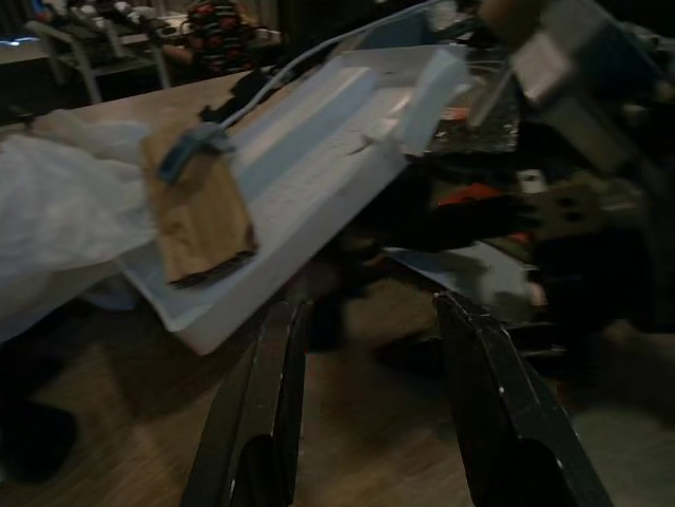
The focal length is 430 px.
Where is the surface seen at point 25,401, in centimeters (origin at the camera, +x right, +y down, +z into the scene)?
(-12.6, 5.9, 16.9)

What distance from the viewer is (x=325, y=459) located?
5.96 inches

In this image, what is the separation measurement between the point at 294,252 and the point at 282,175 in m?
0.053

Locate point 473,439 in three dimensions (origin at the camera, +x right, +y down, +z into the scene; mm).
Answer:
(24, 35, 81)

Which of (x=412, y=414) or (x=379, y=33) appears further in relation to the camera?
(x=379, y=33)

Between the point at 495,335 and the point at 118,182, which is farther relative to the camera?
the point at 118,182

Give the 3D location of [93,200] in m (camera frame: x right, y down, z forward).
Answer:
(-0.103, -0.022, 0.176)

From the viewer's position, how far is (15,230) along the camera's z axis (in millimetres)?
136

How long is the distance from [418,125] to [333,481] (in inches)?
6.02

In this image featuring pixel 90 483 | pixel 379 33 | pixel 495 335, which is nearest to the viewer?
pixel 495 335

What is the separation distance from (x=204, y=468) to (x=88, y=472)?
4.74 inches

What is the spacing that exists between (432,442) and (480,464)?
8.6cm

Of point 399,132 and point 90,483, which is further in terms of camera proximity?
point 399,132

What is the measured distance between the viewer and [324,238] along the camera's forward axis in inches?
7.19

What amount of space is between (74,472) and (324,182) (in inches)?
5.61

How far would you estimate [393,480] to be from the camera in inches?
5.69

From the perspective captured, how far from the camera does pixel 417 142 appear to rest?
201mm

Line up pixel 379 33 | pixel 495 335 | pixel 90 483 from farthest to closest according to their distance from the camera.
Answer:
pixel 379 33
pixel 90 483
pixel 495 335

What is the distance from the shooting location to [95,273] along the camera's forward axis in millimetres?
167

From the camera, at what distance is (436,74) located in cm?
21.0

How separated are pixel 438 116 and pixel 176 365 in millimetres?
168

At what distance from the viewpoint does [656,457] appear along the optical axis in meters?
0.150

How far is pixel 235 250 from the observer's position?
0.168m
